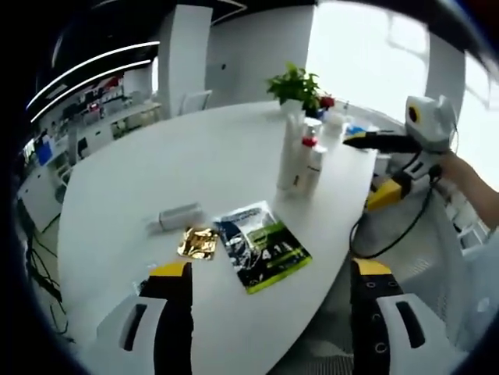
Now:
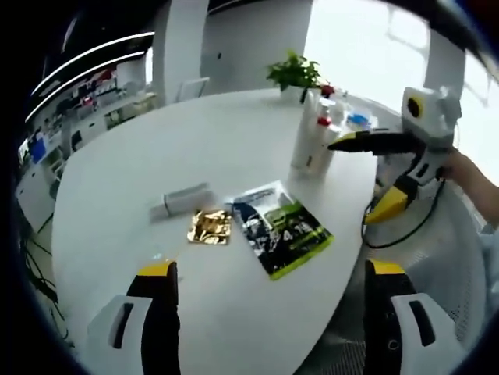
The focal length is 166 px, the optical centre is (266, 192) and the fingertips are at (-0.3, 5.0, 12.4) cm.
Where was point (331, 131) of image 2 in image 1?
[317, 152]
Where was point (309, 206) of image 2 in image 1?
[291, 227]
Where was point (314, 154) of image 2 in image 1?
[301, 173]
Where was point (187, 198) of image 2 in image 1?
[179, 216]
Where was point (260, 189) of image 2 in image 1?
[247, 209]
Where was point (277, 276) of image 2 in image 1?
[253, 291]
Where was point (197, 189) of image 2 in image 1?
[189, 208]
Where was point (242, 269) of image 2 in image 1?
[222, 283]
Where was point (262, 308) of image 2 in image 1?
[237, 318]
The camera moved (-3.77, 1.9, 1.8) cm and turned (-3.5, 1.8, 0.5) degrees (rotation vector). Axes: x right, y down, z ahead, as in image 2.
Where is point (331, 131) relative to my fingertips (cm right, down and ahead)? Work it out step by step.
In image 1: (317, 152)
Lens distortion: too large to triangulate
Estimated depth ≈ 28.0 cm
Right of the camera ≈ 12.4 cm
Down from the camera ≈ -11.5 cm
From the fingertips = (right, down, depth) − fingertips = (12.4, -11.5, 28.0) − (-0.3, 5.0, 12.4) = (12.7, -16.5, 15.6) cm
Between the fingers? no
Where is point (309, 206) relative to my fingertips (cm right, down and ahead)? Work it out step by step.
In image 1: (291, 227)
Lens distortion: small
Corrected for the turn = (291, 227) rotated by (3.5, -1.8, -0.5) degrees = (286, 216)
Disparity in x = 286 − 309 = -23 px
Pixels from centre = 286 − 266 = 20 px
Depth = (focal length × move right − pixels from centre × move ahead) / disparity = (166 × (-3.77) − 20 × 1.8) / (-23) = (-625.82 − 36) / (-23) = -661.82 / (-23) = 28.8 cm
Right of the camera ≈ 7.7 cm
Down from the camera ≈ 2.4 cm
From the fingertips = (right, down, depth) − fingertips = (7.7, 2.4, 28.8) − (-0.3, 5.0, 12.4) = (8.0, -2.6, 16.4) cm
Between the fingers? no
